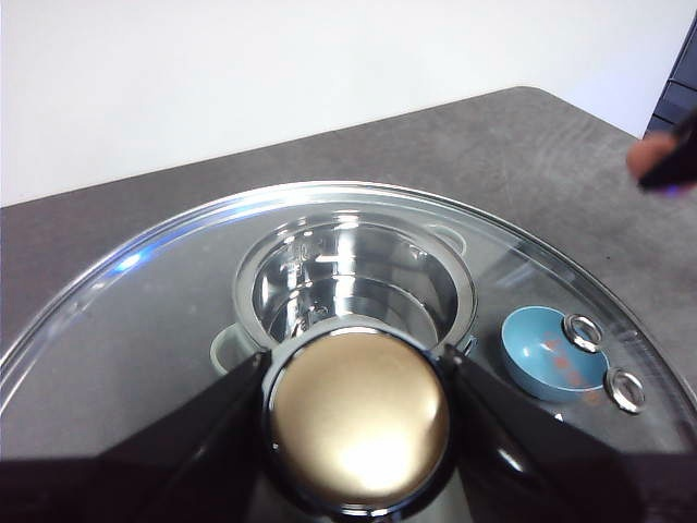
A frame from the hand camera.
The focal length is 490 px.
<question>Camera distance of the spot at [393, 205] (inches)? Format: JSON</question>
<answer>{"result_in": 8.4}</answer>
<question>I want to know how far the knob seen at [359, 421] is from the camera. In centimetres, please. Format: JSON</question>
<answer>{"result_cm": 9.9}</answer>
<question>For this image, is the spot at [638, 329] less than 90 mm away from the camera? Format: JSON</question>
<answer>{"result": false}</answer>
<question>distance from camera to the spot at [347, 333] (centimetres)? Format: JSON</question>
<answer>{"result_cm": 11.1}</answer>
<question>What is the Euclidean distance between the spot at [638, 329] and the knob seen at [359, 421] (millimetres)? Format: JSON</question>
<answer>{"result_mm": 125}</answer>
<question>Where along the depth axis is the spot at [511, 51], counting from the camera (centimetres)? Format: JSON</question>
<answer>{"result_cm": 111.9}</answer>
